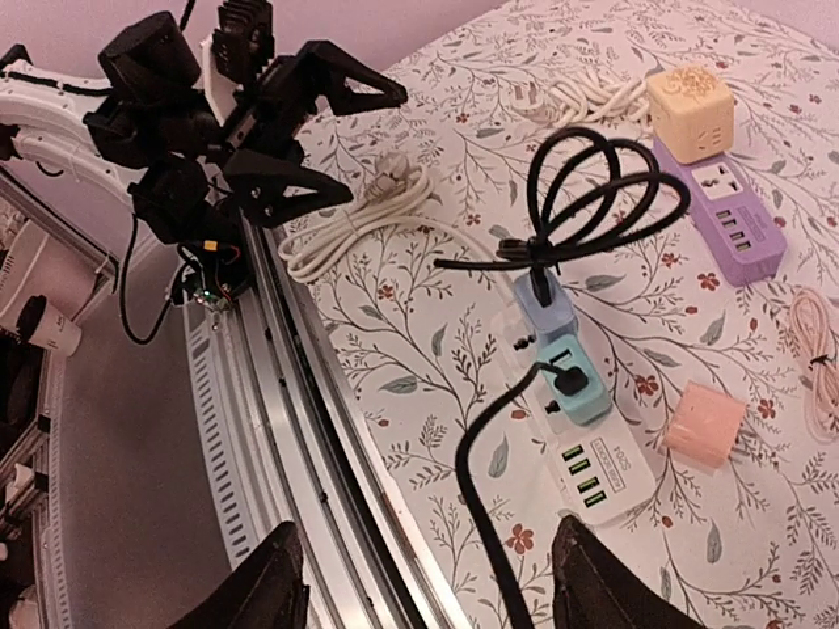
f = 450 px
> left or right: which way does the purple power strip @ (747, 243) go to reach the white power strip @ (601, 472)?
Left
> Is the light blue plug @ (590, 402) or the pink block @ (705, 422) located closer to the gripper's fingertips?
The light blue plug
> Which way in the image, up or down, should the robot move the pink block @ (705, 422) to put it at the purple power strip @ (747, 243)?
Up
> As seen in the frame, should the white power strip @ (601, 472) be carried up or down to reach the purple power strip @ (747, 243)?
Up
